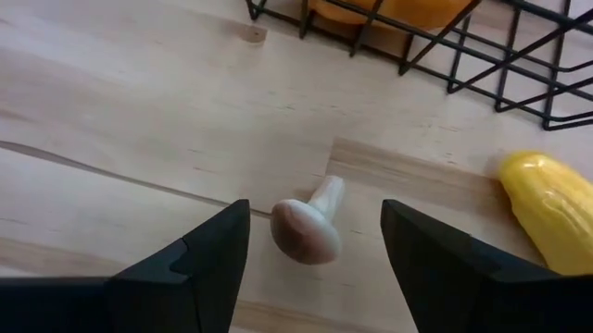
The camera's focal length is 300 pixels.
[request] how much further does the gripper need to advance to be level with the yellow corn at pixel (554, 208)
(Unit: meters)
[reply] 0.008 m.
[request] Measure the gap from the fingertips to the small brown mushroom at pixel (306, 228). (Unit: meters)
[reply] 0.008 m.
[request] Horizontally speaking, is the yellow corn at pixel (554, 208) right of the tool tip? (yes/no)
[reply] Yes.
